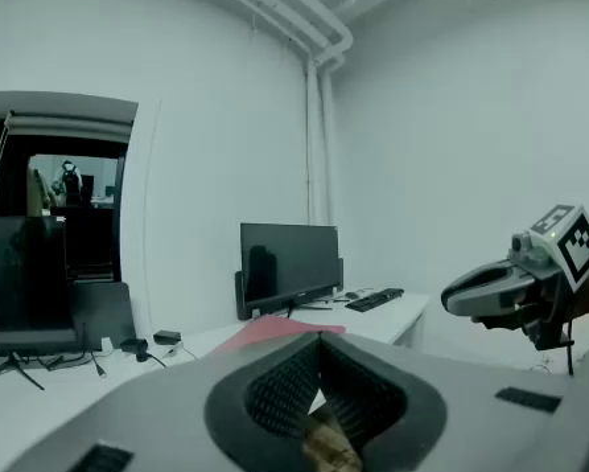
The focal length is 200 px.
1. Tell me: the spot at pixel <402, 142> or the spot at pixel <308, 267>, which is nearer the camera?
spot at pixel <308, 267>
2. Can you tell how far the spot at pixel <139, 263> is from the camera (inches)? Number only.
28.5
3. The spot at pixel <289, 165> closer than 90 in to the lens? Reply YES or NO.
YES
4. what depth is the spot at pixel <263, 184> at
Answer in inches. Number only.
46.0
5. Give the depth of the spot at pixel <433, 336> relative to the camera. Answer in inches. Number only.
41.6
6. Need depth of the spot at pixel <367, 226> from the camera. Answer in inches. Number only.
56.3
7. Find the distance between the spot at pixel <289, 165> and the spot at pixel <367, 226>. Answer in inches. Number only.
28.4
